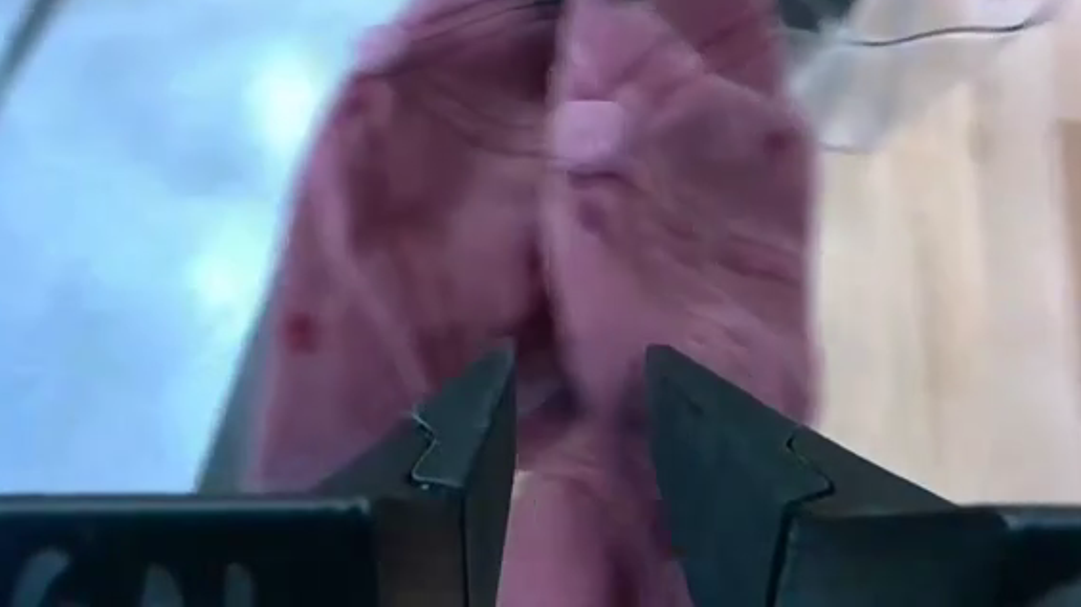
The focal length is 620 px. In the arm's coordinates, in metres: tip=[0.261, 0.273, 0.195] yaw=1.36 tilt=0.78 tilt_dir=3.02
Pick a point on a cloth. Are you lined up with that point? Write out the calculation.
Cloth: pixel (557, 184)
Spot straight below the gripper: (596, 414)
Gap right in the image ≈ -0.008 m
Gap up in the image ≈ 0.050 m
Image right, in the arm's axes = (cos(yaw), sin(yaw)) = (cos(1.36), sin(1.36)) = (0.209, 0.978)
Image up, in the arm's axes = (-sin(yaw), cos(yaw)) = (-0.978, 0.209)
Move = gap right × image right + gap up × image up = -0.008 × (0.209, 0.978) + 0.050 × (-0.978, 0.209) = (-0.051, 0.003) m
Target = tip + move = (0.261, 0.273) + (-0.051, 0.003) = (0.210, 0.276) m
Distance to move = √((-0.051)² + 0.003²) = 0.051 m
Lined up (within 0.02 m)? 0.051 ≥ 0.02, so no
